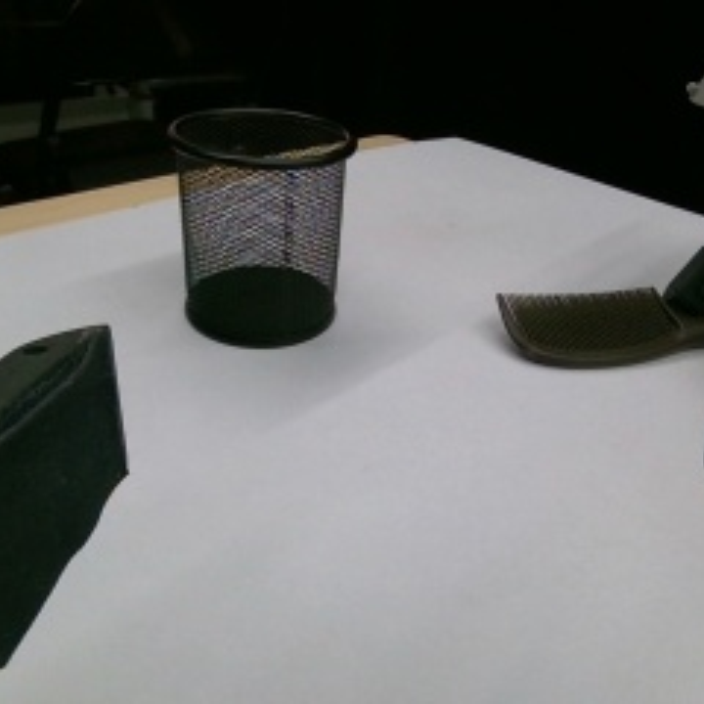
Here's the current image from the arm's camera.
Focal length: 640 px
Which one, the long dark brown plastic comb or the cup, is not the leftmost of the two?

the long dark brown plastic comb

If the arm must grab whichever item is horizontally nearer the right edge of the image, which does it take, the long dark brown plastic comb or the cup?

the long dark brown plastic comb

